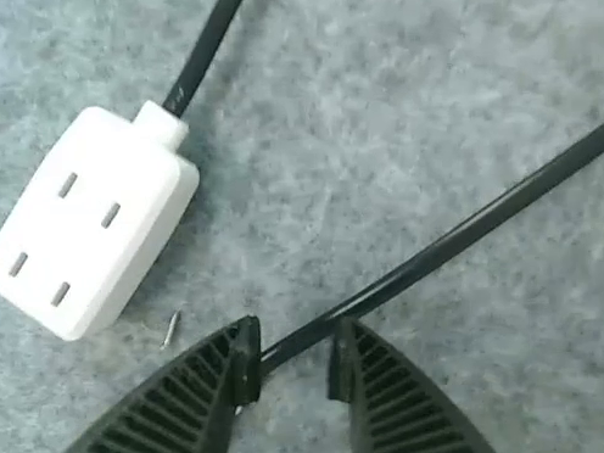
Prompt: camera to the white outlet socket distance pls
Measure in inches.
Response: 4.8 in

Prompt: How long would the white outlet socket be if I held it up to a ruler (inches)?
Response: 2.2 in

